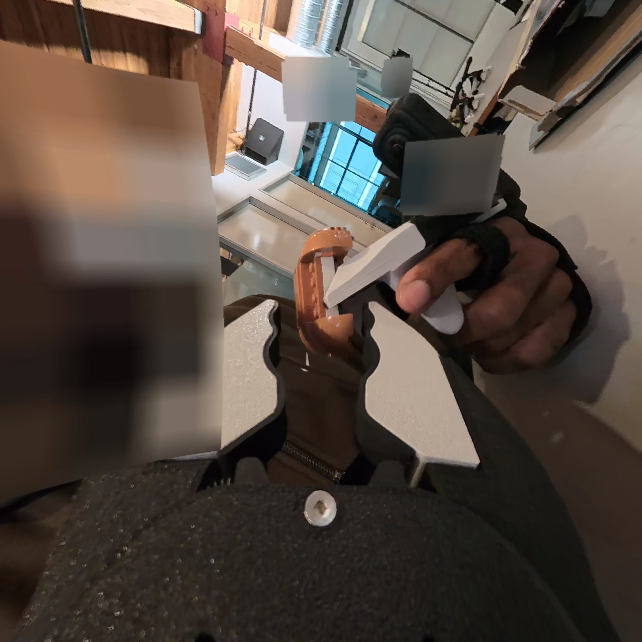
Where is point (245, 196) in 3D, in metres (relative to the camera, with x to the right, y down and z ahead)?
(-0.897, -1.475, 3.190)

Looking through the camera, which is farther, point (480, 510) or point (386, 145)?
point (386, 145)

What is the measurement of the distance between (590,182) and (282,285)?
2450 mm

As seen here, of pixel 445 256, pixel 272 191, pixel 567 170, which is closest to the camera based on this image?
pixel 445 256

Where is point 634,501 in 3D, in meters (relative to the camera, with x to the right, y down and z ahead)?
(0.139, 0.080, 0.119)

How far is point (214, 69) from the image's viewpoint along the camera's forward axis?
259.3 cm

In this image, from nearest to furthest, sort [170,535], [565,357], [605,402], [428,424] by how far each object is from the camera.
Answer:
[170,535] < [428,424] < [605,402] < [565,357]

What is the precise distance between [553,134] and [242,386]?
49.7 centimetres

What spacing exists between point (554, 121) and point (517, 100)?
0.07m

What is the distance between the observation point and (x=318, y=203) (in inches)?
156.39

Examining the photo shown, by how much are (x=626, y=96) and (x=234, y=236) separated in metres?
2.86

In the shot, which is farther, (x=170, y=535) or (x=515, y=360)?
(x=515, y=360)

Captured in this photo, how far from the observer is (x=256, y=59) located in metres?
2.45

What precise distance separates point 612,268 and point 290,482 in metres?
0.29

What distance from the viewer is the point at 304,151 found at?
187.98 inches

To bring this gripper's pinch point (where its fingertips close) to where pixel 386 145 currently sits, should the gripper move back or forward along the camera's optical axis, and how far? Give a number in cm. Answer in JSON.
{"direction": "forward", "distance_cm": 5.7}

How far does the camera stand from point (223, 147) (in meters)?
3.18

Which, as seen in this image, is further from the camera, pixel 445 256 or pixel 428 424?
pixel 445 256

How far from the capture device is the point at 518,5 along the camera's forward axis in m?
2.14

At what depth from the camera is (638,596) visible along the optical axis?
4.15 inches

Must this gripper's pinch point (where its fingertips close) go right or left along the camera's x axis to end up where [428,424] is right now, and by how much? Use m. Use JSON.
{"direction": "right", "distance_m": 0.028}

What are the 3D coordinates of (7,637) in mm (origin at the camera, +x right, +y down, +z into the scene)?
(-200, 202, 172)

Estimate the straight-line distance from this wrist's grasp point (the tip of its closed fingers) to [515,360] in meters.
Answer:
0.12

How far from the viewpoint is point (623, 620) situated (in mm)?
106

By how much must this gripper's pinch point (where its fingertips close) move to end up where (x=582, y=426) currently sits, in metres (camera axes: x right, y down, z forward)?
(0.150, 0.068, 0.009)

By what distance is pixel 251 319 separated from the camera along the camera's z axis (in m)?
0.11

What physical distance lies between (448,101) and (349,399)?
6618mm
